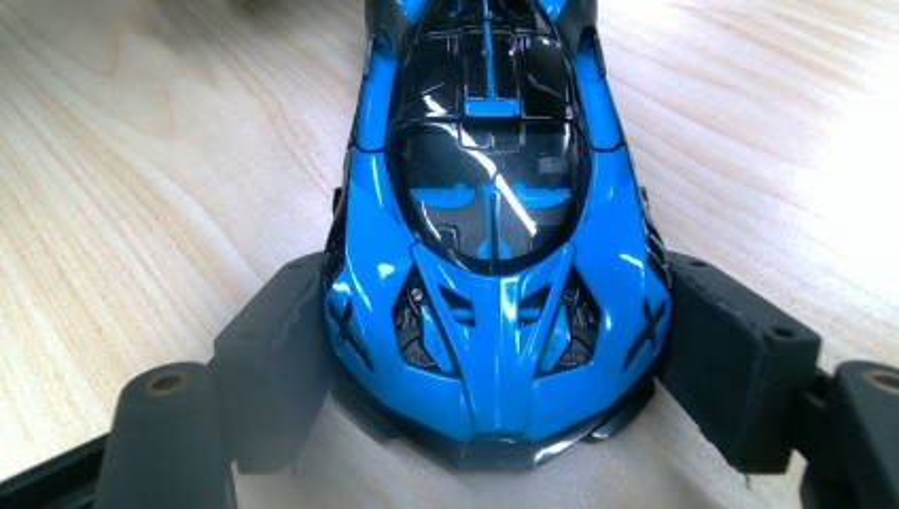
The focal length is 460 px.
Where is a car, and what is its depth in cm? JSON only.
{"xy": [497, 278], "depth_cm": 7.3}
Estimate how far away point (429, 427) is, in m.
0.071
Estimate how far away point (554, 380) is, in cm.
7.1
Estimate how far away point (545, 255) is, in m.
0.075
